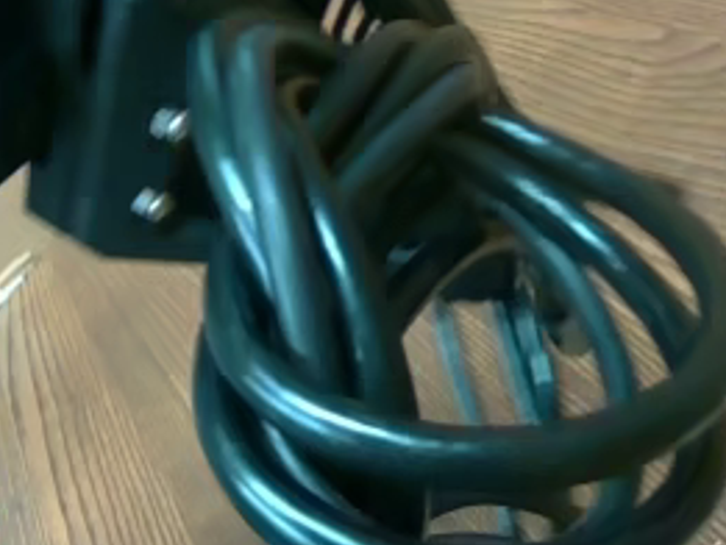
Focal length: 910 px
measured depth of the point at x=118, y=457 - 607mm
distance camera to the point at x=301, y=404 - 77mm
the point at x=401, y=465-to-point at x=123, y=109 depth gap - 70mm
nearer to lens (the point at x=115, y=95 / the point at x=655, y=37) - The point at x=115, y=95
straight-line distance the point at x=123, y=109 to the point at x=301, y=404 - 82mm
